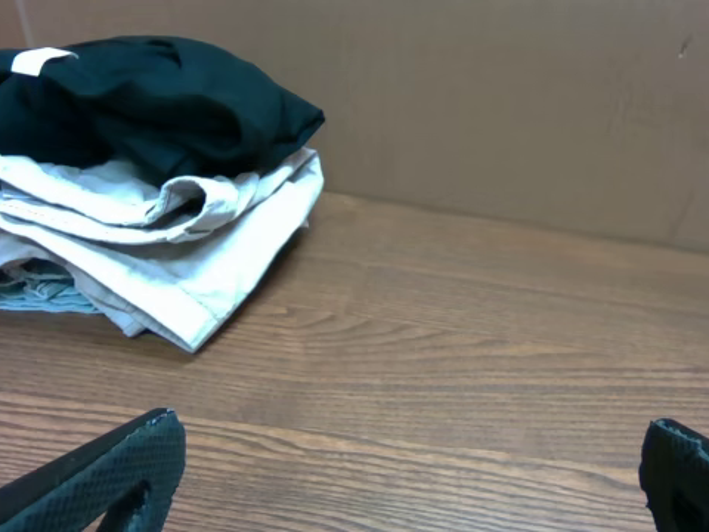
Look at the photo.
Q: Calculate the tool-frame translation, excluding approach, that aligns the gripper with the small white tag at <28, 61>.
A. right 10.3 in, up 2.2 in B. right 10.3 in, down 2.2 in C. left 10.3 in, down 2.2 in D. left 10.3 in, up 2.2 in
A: D
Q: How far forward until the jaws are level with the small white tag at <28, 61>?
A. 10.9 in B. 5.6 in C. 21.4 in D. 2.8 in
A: A
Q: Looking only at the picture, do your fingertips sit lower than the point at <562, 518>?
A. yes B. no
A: B
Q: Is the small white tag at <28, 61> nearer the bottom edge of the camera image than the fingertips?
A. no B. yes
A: A
